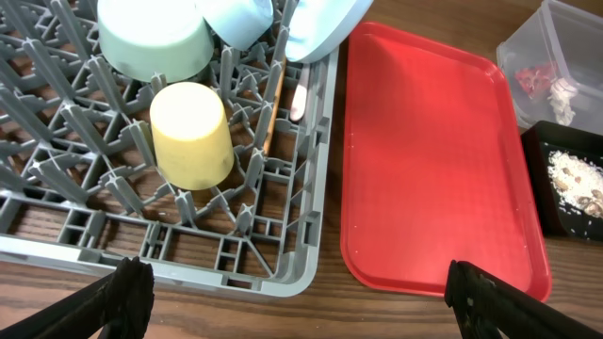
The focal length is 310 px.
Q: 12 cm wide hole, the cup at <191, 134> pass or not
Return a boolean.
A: true
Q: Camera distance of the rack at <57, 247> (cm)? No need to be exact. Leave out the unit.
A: 20
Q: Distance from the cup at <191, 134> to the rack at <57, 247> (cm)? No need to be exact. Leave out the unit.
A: 11
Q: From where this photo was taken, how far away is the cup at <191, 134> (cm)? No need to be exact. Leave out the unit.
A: 24
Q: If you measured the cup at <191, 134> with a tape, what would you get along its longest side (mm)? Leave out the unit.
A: 99
